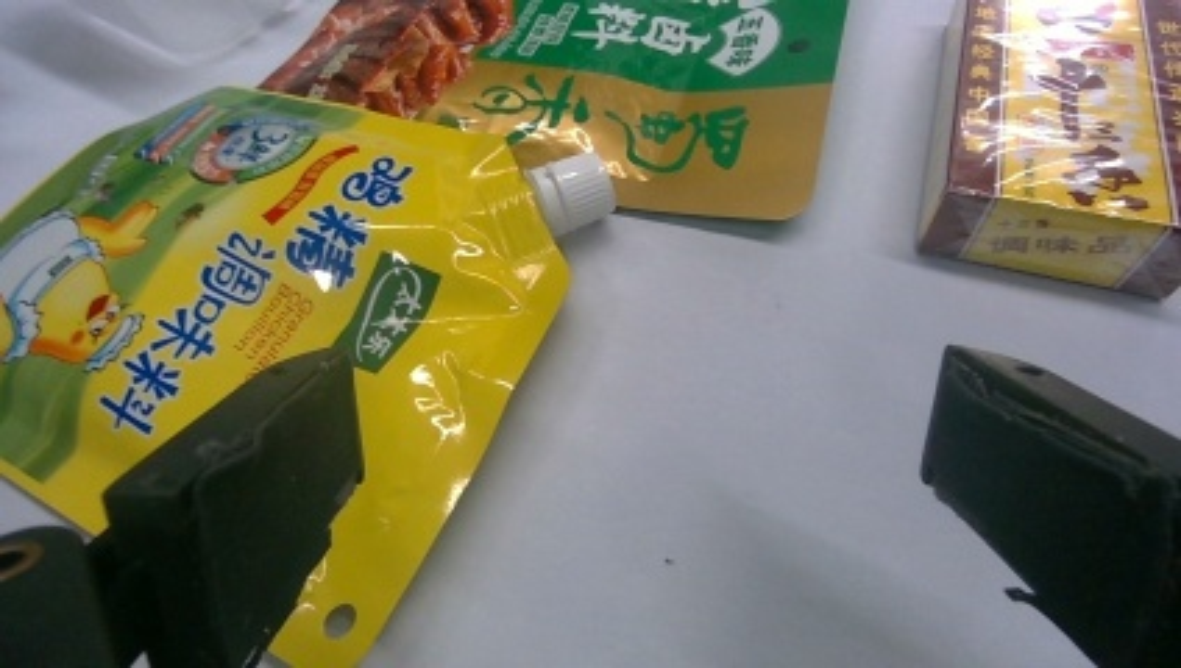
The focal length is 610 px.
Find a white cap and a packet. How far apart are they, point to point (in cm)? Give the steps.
White cap: pixel (572, 182), depth ≈ 17.4 cm
Packet: pixel (268, 229), depth ≈ 17.2 cm
Gap across the image ≈ 8.8 cm
Depth gap = 17.4 - 17.2 = 0.2 cm
Total distance = √(gap across the image² + depth gap²) = √(8.8² + 0.2²) = 8.8 cm
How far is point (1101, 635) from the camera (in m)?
0.064
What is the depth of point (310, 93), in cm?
24.0
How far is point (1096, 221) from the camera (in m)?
0.144
